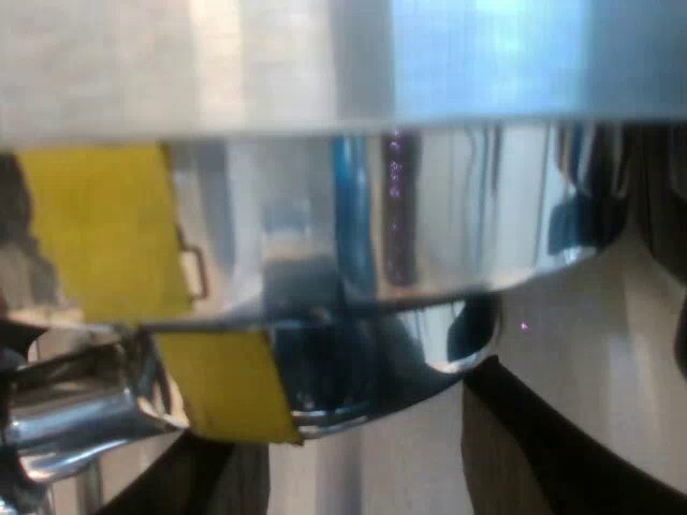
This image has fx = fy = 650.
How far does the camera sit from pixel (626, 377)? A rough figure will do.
16 cm.
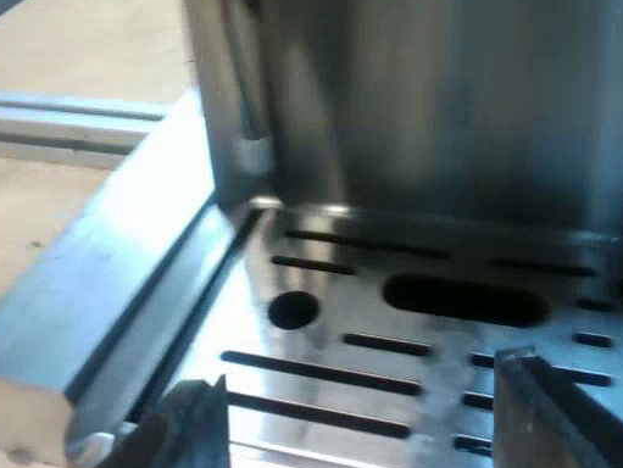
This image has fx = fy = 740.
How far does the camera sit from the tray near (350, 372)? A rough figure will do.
23 cm.
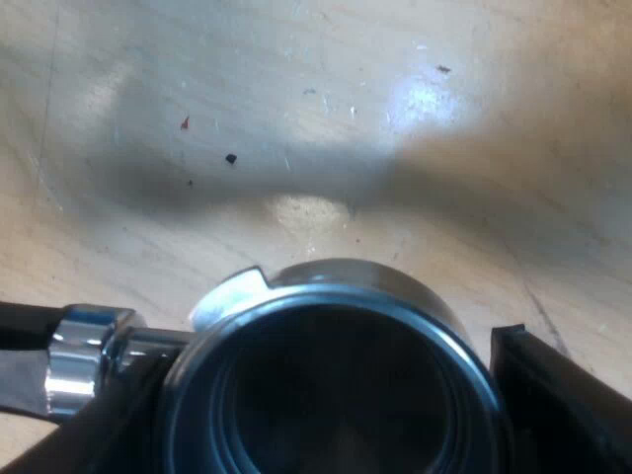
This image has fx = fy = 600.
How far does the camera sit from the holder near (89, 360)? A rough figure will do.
13 cm.
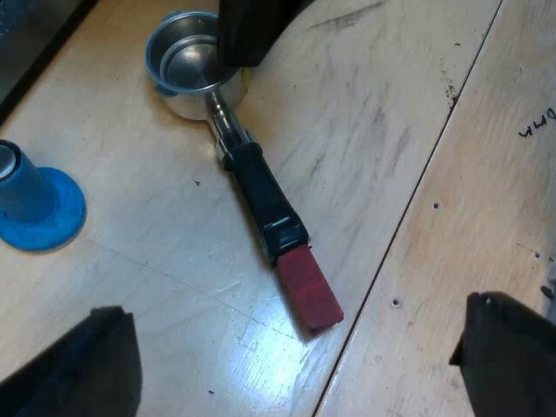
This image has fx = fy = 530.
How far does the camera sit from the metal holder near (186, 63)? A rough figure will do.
34 cm.
